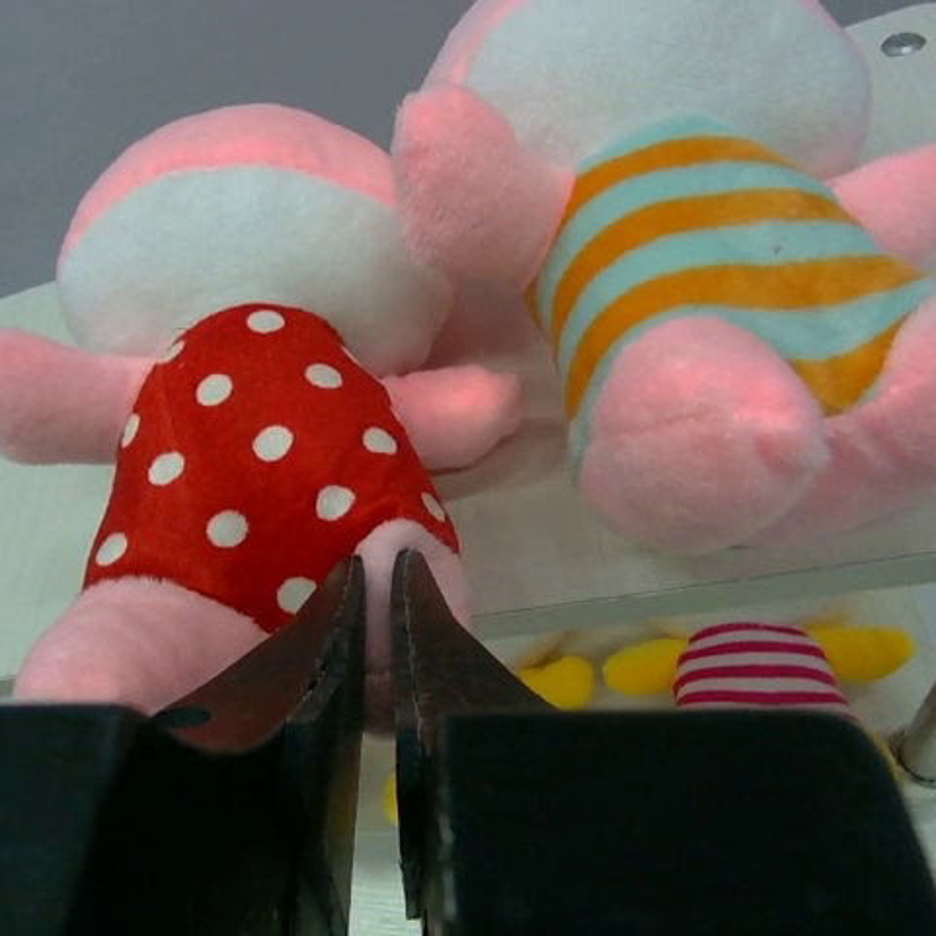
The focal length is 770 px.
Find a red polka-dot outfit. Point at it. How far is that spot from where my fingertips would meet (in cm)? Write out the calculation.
Where the fingertips would meet: pixel (382, 573), depth ≈ 14.9 cm
Red polka-dot outfit: pixel (264, 449), depth ≈ 15.9 cm
Ahead = object depth - fingertip depth = 15.9 - 14.9 = 1.0 cm
Right of the fingertips ≈ -2.5 cm
Down from the fingertips ≈ -2.4 cm
Straight-line distance = √(ahead² + right² + down²) = √(1.0² + (-2.5)² + (-2.4)²) = 3.6 cm
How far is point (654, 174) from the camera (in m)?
0.156
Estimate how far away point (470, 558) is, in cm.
20.1
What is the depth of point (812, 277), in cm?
14.0
